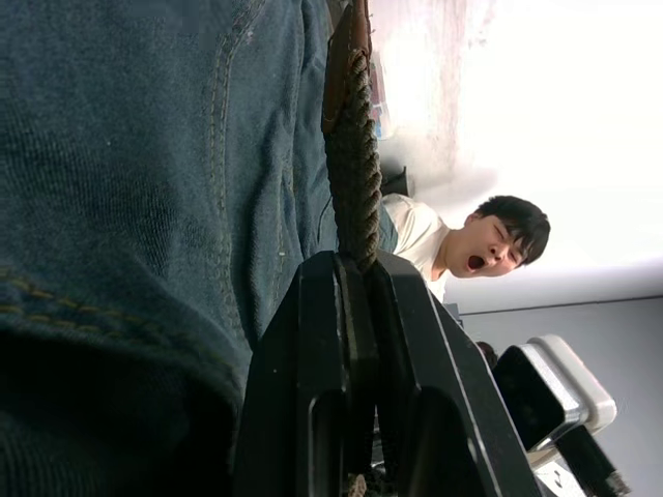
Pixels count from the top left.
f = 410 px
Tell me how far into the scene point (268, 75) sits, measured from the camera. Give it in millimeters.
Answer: Estimated at 219 millimeters.
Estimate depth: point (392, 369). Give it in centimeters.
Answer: It's roughly 6.2 centimeters from the lens.
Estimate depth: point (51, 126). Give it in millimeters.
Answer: Close to 87 millimeters.
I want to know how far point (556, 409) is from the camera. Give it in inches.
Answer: About 6.9 inches.
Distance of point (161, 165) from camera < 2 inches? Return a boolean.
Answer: False
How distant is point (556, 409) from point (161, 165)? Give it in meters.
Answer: Around 0.185 meters.
